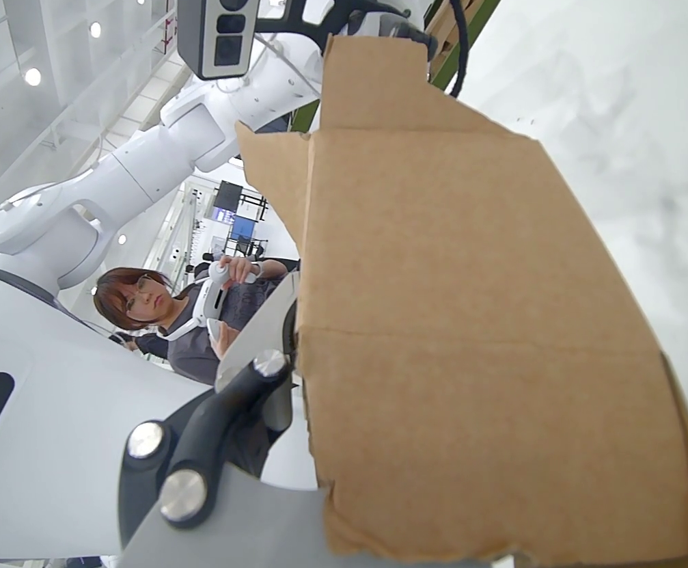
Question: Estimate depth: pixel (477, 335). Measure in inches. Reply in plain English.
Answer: Pixel (477, 335) has a depth from the camera of 2.7 inches.

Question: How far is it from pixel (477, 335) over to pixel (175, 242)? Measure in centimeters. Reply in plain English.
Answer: The segment joining pixel (477, 335) and pixel (175, 242) has a length of 614.4 centimeters.

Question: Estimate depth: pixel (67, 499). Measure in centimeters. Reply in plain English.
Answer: Looking through the camera, pixel (67, 499) is about 27.4 centimeters away.

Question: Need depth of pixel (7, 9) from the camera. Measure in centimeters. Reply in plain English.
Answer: Pixel (7, 9) sits 301.5 centimeters from the camera.

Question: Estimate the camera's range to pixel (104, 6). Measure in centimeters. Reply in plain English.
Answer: The estimated depth of pixel (104, 6) from the camera is 395.8 centimeters.

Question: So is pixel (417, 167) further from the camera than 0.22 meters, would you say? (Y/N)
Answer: N

